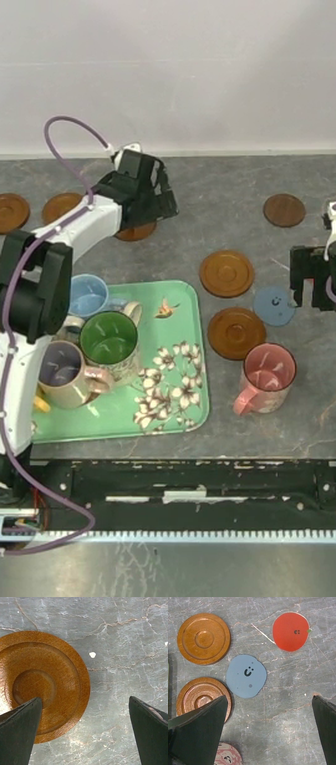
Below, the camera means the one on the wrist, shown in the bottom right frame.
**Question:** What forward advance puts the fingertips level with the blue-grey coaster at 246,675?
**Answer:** Around 12.4cm to go.

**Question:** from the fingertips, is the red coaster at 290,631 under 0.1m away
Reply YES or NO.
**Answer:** NO.

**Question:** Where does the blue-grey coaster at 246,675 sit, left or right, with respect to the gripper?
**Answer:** Pretty sure it's left.

